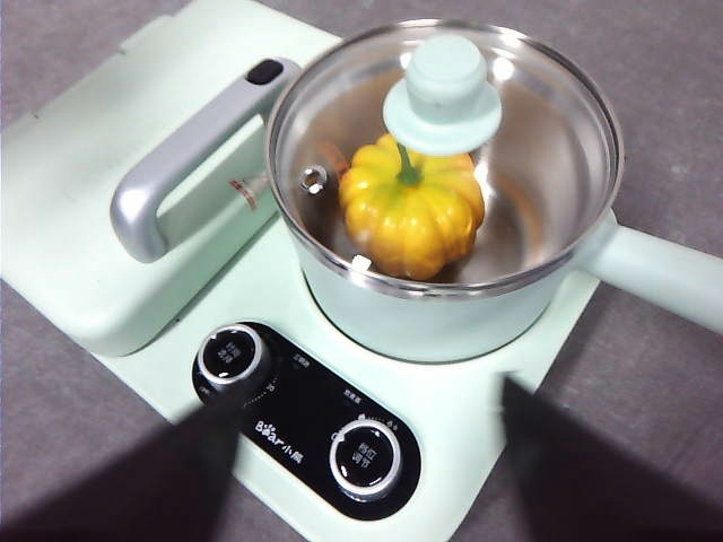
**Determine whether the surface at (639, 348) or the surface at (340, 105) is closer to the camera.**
The surface at (340, 105).

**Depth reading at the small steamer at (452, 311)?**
210 millimetres.

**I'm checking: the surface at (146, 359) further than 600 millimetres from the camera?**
No.

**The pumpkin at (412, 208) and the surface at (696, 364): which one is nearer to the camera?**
The pumpkin at (412, 208).

